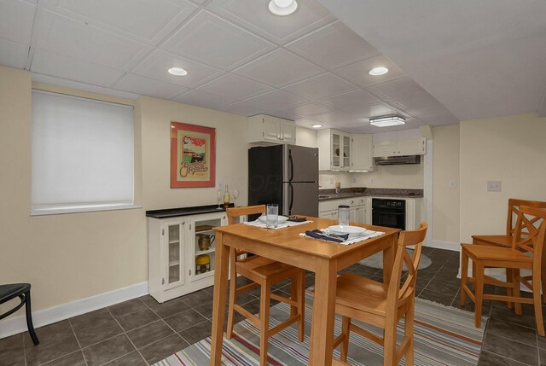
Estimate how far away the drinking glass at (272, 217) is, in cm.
206.1
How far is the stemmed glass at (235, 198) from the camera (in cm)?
393.4
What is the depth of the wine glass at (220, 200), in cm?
381.4
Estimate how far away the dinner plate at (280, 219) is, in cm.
222.4
